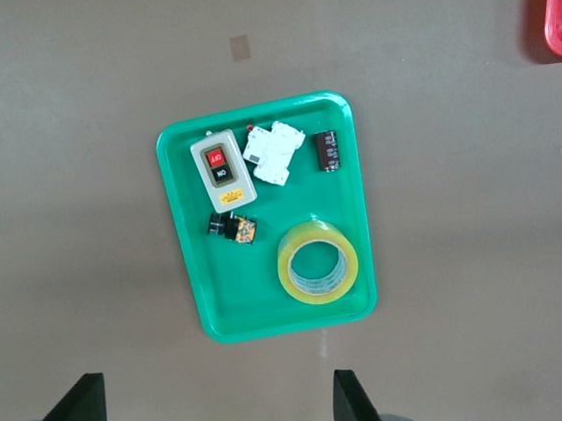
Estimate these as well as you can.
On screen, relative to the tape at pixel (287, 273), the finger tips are lower.
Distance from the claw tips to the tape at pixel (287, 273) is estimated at 14.9 inches.
